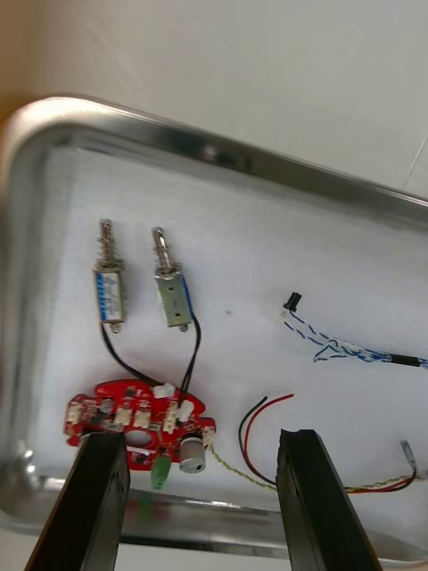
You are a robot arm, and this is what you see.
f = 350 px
How far back from the lens is pixel (28, 126) (m)? A rough figure will do. Number only.

0.14

How far back from the lens is pixel (121, 226) (m)? A rough figure will do. Number only.

0.18

How far back from the lens is pixel (334, 320) (m)? A rough figure will do. Number only.

0.21

How far back from the lens is pixel (376, 289) (m)? A rough figure will do. Number only.

0.21

How far back from the lens is pixel (111, 223) (m)? A rough figure will do. Number only.

0.18

How far back from the lens is pixel (382, 347) (m)? A rough figure will do. Number only.

0.22

what is distance of pixel (45, 237) to the camera
Use m. A rough figure will do. Number only.

0.18

Checking: how far is pixel (28, 126) from pixel (45, 237) (m)? A rough figure will do. Number only.

0.06

